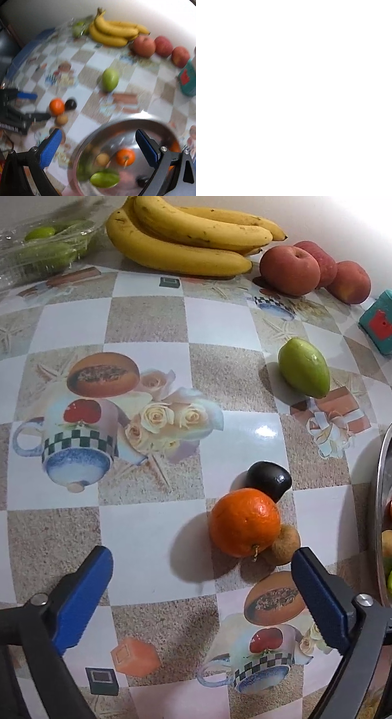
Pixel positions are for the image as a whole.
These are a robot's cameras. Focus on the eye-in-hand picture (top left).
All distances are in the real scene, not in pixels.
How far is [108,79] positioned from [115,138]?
124 mm

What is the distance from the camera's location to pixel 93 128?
0.629 ft

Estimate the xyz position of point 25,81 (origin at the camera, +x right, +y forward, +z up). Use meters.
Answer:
(-0.299, 0.292, 0.075)

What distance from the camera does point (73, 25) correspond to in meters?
0.364

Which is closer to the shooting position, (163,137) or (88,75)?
(163,137)

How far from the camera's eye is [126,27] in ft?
0.768

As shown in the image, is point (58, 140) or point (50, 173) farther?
point (50, 173)

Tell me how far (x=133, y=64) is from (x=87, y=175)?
30.4 centimetres

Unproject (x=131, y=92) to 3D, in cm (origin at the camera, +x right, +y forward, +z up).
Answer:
(8.0, 21.0, 1.3)

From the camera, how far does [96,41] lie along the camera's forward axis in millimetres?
298

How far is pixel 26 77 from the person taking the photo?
299mm

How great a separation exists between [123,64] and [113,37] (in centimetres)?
10.8

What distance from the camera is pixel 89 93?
224 mm

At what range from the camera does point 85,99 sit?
0.220 metres

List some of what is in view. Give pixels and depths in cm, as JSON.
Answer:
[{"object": "steel bowl", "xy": [128, 122], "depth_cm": 16.1}, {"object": "green fruit", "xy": [104, 179], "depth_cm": 12.0}]

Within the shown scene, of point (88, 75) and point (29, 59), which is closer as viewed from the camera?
point (88, 75)

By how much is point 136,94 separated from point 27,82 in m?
0.379

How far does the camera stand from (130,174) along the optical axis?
0.457ft
